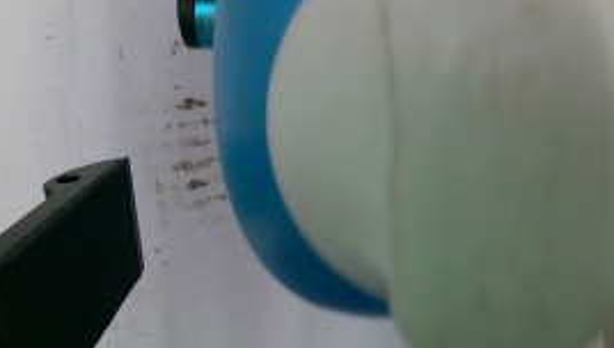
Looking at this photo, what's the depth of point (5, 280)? 6.4 centimeters
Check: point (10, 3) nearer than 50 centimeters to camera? yep
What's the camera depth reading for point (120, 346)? 29.5 centimeters
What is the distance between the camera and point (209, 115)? 28.2 centimeters
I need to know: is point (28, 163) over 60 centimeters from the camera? nope
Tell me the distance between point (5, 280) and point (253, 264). 23.1 centimeters
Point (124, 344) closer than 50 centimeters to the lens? yep
